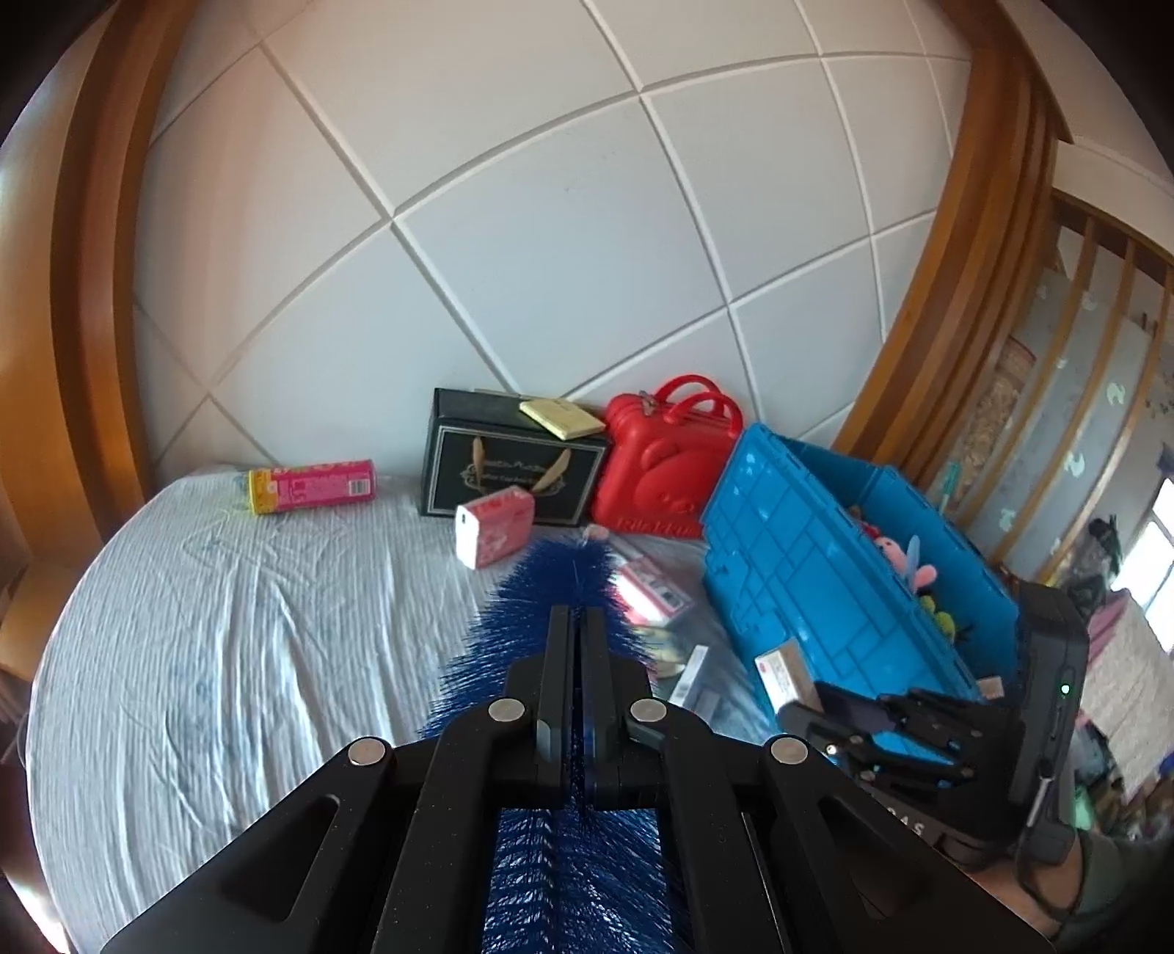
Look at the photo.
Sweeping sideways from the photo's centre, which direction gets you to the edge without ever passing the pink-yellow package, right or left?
Right
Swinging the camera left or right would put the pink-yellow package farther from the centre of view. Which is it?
Right
